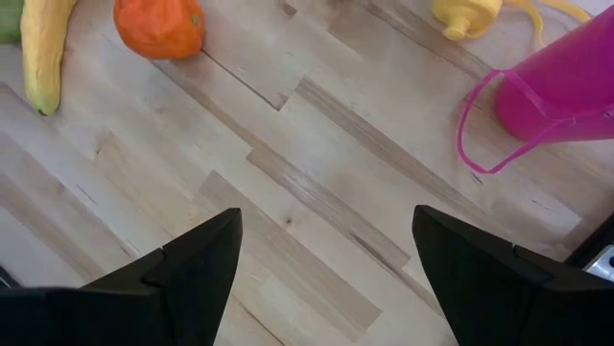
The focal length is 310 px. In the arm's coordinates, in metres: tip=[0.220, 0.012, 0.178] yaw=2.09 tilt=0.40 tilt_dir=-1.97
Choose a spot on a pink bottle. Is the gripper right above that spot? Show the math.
Pink bottle: pixel (554, 92)
Going straight down, the gripper lands at: (368, 181)
Error right in the picture ~ 0.110 m
Error up in the picture ~ 0.060 m
Picture right, in the arm's axes = (cos(yaw), sin(yaw)) = (cos(2.09), sin(2.09)) = (-0.496, 0.868)
Picture up, in the arm's axes = (-sin(yaw), cos(yaw)) = (-0.868, -0.496)
Move = error right * picture right + error up * picture up = 0.110 * (-0.496, 0.868) + 0.060 * (-0.868, -0.496) = (-0.107, 0.066) m
New position = tip + move = (0.220, 0.012) + (-0.107, 0.066) = (0.113, 0.078) m
Length of the move = sqrt((-0.107)**2 + 0.066**2) = 0.126 m
Lined up (within 0.02 m)? 0.126 >= 0.02, so no
